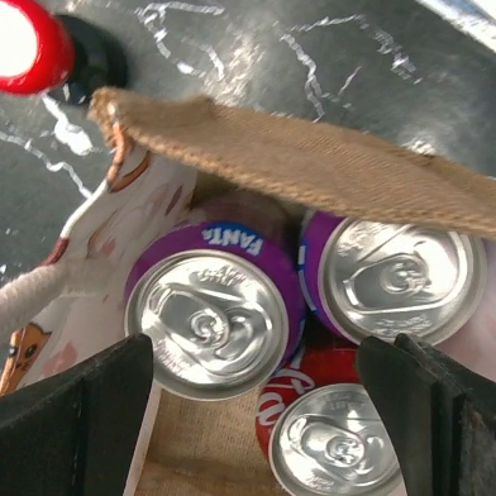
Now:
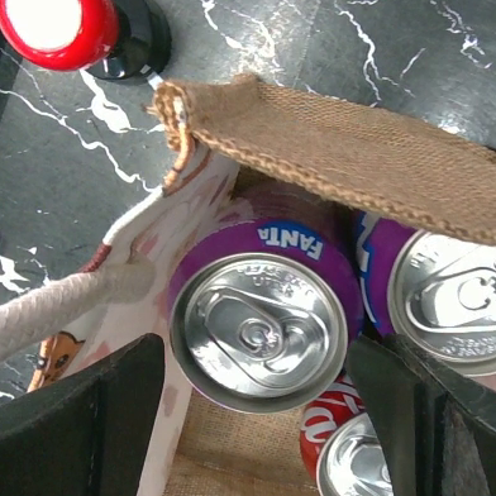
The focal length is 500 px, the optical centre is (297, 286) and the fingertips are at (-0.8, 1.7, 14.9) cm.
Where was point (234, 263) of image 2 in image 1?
[181, 261]
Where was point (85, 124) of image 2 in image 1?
[49, 148]
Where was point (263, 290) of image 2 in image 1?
[208, 285]
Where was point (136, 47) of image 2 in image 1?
[94, 75]
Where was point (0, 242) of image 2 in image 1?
out of view
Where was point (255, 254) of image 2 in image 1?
[198, 251]
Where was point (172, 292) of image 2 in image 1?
[128, 290]
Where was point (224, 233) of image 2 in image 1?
[172, 235]
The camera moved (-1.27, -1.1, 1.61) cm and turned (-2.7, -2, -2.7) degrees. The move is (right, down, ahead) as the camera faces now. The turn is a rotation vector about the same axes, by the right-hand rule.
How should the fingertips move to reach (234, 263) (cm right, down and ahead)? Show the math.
Match in image 1: (181, 261)
Lens distortion: small
Corrected for the turn = (181, 261) rotated by (2.7, 2, 2.7) degrees = (201, 233)
Disparity in x = 201 - 234 = -33 px
Pixels from centre = 201 - 297 = -96 px
Depth = (focal length × move right - pixels from centre × move ahead) / disparity = (500 × (-1.27) - (-96) × 1.61) / (-33) = (-635 - (-154.56)) / (-33) = -480.44 / (-33) = 14.6 cm
Right of the camera = (x - centre x) × depth / focal length = (234 - 297) × 14.6 / 500 = -1.8 cm
Down from the camera = (y - centre y) × depth / focal length = (263 - 286) × 14.6 / 500 = -0.7 cm
Offset = (right, down, depth) - fingertips = (-1.8, -0.7, 14.6) - (-0.8, 1.7, 14.9) = (-1.0, -2.4, -0.3) cm
Between the fingers? no
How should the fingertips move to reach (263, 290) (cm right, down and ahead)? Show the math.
Match in image 1: (208, 285)
Lens distortion: small
Corrected for the turn = (208, 285) rotated by (2.7, 2, 2.7) degrees = (226, 258)
Disparity in x = 226 - 263 = -37 px
Pixels from centre = 226 - 297 = -71 px
Depth = (focal length × move right - pixels from centre × move ahead) / disparity = (500 × (-1.27) - (-71) × 1.61) / (-37) = (-635 - (-114.31)) / (-37) = -520.69 / (-37) = 14.1 cm
Right of the camera = (x - centre x) × depth / focal length = (263 - 297) × 14.1 / 500 = -1.0 cm
Down from the camera = (y - centre y) × depth / focal length = (290 - 286) × 14.1 / 500 = 0.1 cm
Offset = (right, down, depth) - fingertips = (-1.0, 0.1, 14.1) - (-0.8, 1.7, 14.9) = (-0.2, -1.6, -0.8) cm
Between the fingers? maybe
